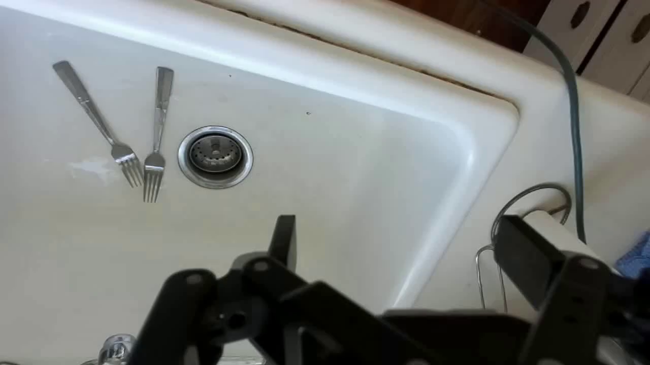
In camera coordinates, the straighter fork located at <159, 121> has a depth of 534 millimetres.
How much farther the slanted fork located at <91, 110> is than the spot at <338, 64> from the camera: 148 millimetres.
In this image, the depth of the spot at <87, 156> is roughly 534 millimetres.
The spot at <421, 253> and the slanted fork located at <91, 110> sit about 492 millimetres from each other.
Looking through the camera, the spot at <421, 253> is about 526 millimetres away.
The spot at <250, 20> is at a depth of 326 millimetres.
